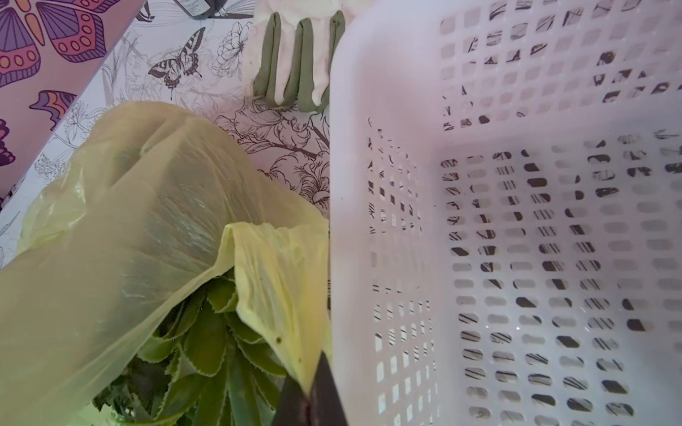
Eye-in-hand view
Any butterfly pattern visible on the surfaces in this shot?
Yes, there are butterflies printed on the surfaces at the upper left.
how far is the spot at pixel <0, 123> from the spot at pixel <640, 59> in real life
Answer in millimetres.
710
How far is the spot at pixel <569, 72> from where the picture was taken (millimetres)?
174
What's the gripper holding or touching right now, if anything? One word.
Bag
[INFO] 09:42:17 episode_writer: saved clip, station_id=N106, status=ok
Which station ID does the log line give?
Station N106
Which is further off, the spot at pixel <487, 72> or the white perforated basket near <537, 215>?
white perforated basket near <537, 215>
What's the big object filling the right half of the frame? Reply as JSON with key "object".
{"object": "white perforated basket"}
